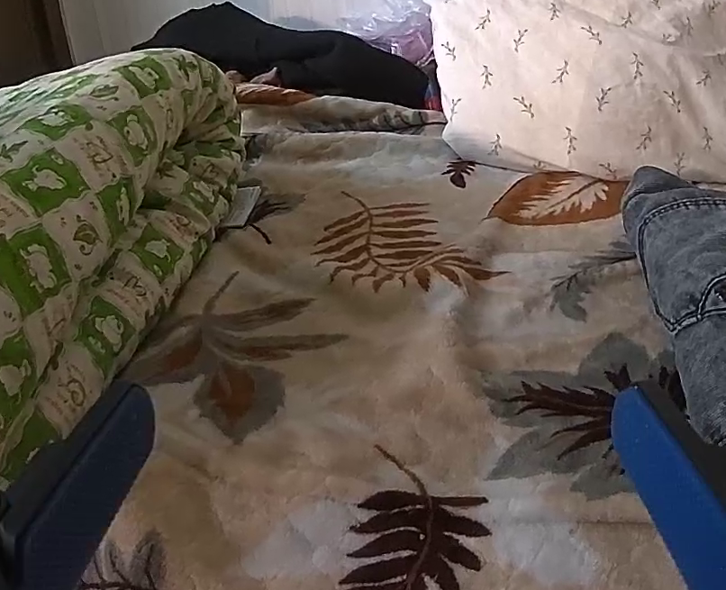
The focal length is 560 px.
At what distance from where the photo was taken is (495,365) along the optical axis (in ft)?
1.084

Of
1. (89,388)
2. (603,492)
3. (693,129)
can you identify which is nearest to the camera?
(603,492)

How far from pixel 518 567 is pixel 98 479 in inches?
7.69

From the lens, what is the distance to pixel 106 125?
313 mm

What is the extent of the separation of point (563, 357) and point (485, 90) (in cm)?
31.1

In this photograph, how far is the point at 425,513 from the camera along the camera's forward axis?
250 mm

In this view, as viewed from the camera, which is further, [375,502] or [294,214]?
[294,214]

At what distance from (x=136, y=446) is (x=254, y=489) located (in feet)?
0.571

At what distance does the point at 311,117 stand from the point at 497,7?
24.2 centimetres

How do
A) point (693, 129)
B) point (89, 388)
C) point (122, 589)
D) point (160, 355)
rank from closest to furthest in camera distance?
point (122, 589) < point (89, 388) < point (160, 355) < point (693, 129)

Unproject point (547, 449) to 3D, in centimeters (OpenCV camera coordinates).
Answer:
(9.6, 8.4, 27.4)

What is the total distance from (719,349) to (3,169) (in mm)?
387

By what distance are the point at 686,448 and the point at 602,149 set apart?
1.537 ft

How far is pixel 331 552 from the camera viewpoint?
0.235 metres

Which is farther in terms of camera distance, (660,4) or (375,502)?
(660,4)

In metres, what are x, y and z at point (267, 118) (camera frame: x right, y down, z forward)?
(-0.111, -0.200, 0.605)

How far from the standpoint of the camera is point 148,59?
14.92 inches

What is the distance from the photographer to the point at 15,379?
0.703ft

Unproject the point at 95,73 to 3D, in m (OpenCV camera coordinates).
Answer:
(-0.203, -0.159, 0.354)

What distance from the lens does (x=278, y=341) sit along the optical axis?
1.192 ft

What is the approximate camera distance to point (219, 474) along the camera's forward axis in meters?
0.272

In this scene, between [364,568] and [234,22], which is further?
[234,22]

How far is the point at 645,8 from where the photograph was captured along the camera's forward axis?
18.50 inches
